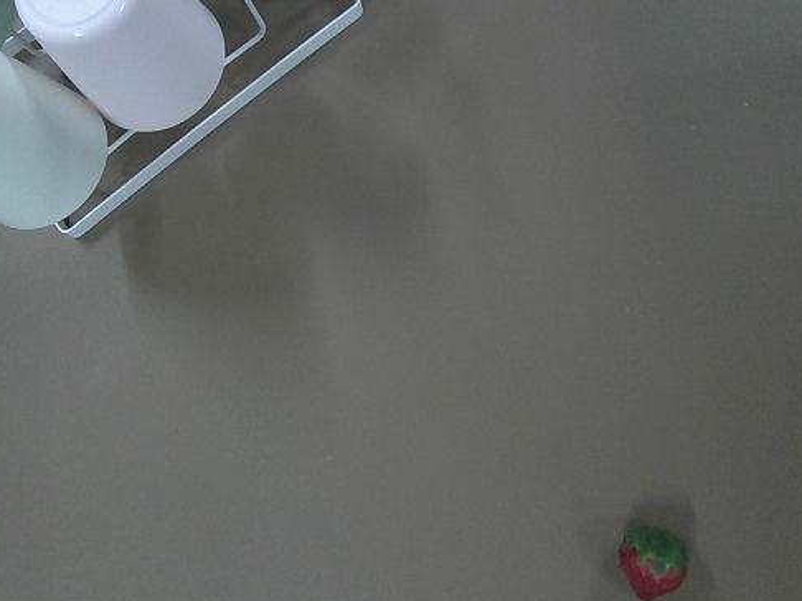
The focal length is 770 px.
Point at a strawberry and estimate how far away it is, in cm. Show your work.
Location: (654, 562)
Opposite edges: (621, 563), (687, 563)
Span in pixels = 687 - 621 = 66 px
True span ≈ 3.0 cm
Distance from the camera = focal length * true span / span in pixels = 770 * 3.0 / 66 = 35.0 cm
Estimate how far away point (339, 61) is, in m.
0.466
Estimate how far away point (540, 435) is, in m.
0.409
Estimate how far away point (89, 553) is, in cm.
42.9
